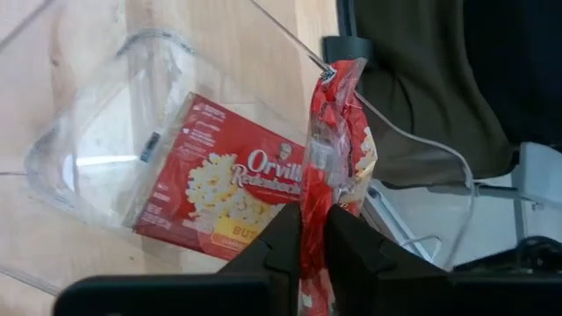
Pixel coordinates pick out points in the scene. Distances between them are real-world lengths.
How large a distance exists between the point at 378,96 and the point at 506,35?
21.0 centimetres

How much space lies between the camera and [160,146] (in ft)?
0.696

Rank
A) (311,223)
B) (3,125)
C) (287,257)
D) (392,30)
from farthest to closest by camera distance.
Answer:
(392,30) → (3,125) → (311,223) → (287,257)

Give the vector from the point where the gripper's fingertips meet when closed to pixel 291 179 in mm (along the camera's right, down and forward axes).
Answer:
(-4, -5, 117)

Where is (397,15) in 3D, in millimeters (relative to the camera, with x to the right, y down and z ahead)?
(203, -260, 502)

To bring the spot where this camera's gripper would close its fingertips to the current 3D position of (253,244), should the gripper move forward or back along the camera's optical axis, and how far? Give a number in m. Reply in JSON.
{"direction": "back", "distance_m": 0.038}

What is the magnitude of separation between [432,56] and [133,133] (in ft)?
1.650

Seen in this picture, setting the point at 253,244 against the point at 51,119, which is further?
the point at 51,119

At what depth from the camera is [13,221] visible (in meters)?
0.180

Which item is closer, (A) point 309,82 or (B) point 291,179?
(B) point 291,179

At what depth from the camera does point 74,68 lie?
0.195 metres

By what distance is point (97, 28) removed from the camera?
0.661 ft

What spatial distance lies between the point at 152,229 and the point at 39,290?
0.251 ft

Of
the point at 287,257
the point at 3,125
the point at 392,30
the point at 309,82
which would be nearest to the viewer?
the point at 287,257

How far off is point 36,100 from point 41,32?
0.047m

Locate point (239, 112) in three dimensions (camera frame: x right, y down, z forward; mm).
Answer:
(-36, -40, 235)

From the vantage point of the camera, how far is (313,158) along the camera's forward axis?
101 mm

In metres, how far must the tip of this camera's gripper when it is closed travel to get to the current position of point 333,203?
0.014

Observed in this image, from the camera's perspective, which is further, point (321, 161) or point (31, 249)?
point (31, 249)

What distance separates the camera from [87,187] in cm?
19.5

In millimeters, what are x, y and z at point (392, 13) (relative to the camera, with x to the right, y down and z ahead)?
(194, -264, 503)

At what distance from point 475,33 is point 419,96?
131 mm

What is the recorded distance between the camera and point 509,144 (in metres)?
0.548

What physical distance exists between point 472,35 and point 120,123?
0.550m

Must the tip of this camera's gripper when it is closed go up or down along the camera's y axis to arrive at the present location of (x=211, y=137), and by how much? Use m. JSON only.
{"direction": "up", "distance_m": 0.037}

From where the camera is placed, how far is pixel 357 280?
0.069 meters

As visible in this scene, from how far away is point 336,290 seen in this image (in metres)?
0.087
